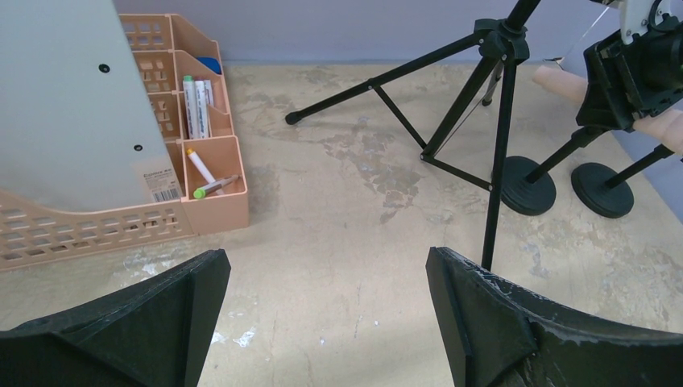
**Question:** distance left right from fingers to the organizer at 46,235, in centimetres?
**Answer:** Best guess: 29.7 centimetres left.

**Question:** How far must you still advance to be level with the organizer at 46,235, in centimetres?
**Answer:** 12.4 centimetres in the pointing direction.

